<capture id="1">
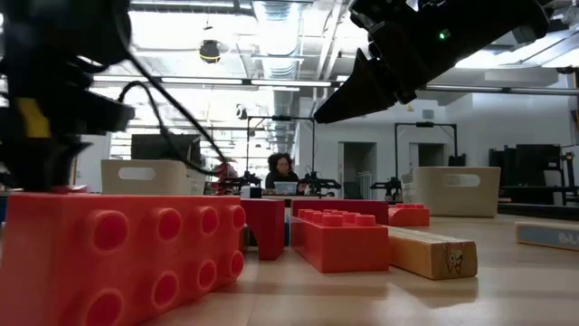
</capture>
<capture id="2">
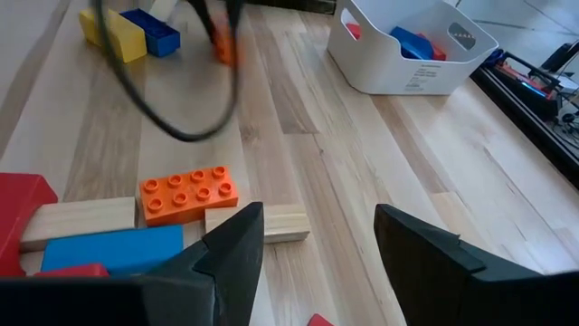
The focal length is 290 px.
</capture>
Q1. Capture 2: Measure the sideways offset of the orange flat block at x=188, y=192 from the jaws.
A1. Left: 86mm

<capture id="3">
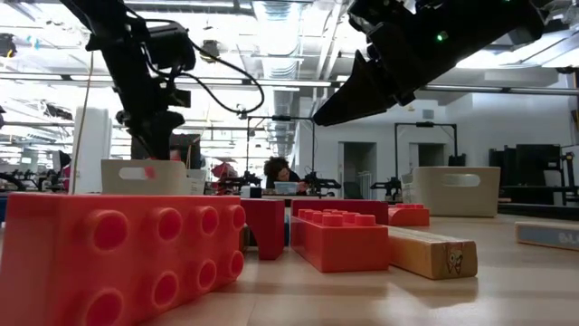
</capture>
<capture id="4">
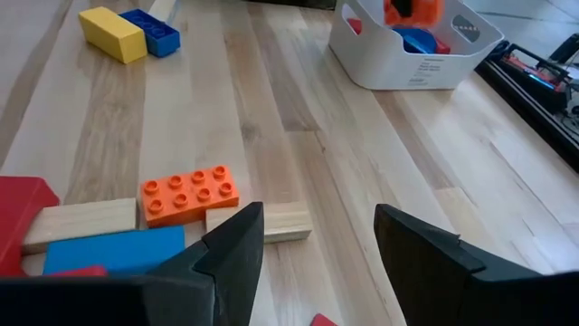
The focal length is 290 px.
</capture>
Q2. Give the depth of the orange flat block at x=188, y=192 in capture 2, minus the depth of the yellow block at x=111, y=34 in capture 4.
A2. -80mm

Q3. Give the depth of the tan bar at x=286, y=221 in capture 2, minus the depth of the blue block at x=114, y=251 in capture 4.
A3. 41mm

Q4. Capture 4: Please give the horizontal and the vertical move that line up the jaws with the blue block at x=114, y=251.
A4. Left: 120mm, down: 56mm

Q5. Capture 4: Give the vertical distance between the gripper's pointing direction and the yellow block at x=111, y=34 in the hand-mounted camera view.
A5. Up: 76mm

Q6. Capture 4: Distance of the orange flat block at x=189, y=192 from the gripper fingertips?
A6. 130mm

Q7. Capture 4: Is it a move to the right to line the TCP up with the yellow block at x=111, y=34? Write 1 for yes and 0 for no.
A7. 0

